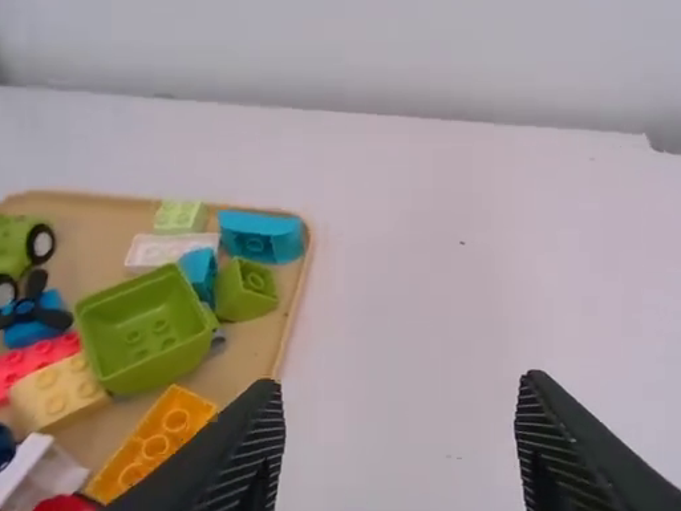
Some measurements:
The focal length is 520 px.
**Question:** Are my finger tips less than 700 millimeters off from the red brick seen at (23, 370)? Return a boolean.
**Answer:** true

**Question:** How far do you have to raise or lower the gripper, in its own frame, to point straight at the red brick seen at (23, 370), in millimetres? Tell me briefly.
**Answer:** Move 150 millimeters down.

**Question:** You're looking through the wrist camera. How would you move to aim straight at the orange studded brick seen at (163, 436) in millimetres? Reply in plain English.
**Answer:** 128 millimeters to the left and 157 millimeters down to line up with the orange studded brick seen at (163, 436).

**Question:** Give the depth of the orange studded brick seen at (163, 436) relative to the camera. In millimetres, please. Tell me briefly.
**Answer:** I'd say 278 millimeters.

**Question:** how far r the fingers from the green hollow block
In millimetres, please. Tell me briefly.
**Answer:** It's 285 millimeters.

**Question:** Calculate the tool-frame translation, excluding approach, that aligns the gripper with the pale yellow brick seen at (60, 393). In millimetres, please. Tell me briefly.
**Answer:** Move 192 millimeters to the left and 146 millimeters down.

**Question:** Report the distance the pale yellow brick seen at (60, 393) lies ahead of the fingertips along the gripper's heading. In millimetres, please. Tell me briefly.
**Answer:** The pale yellow brick seen at (60, 393) is 146 millimeters ahead.

